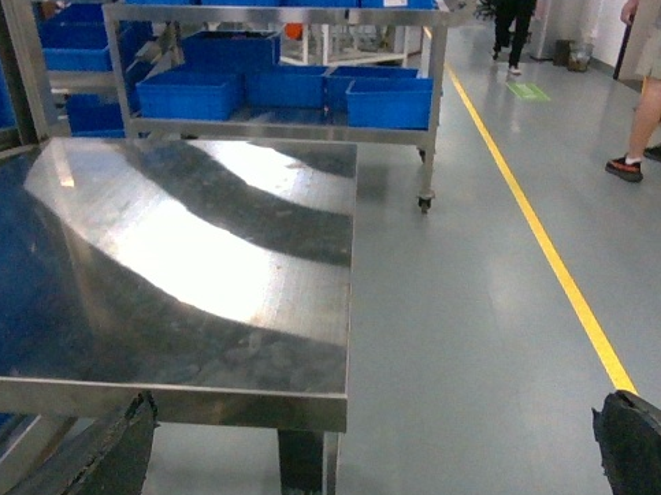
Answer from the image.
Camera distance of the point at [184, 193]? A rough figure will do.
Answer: 30 inches
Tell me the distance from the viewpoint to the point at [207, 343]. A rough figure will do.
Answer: 18 inches
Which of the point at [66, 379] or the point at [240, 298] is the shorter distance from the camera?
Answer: the point at [66, 379]
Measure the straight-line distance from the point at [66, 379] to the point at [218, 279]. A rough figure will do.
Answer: 7 inches
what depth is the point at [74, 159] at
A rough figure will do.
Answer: 35 inches
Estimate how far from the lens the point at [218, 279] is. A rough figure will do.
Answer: 21 inches
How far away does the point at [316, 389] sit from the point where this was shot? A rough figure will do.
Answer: 16 inches
